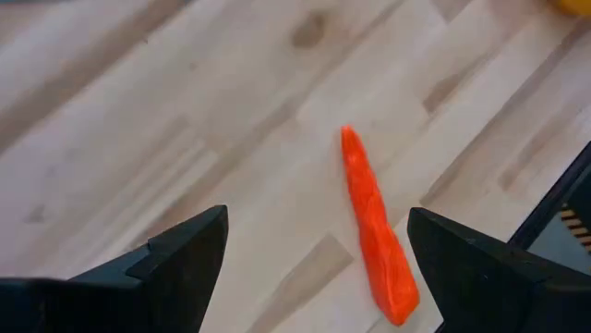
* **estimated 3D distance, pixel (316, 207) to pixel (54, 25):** 7.8 inches
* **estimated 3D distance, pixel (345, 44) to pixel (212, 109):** 4.2 inches
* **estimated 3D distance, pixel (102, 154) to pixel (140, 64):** 2.4 inches
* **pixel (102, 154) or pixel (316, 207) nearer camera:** pixel (102, 154)
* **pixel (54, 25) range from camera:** 6.9 inches
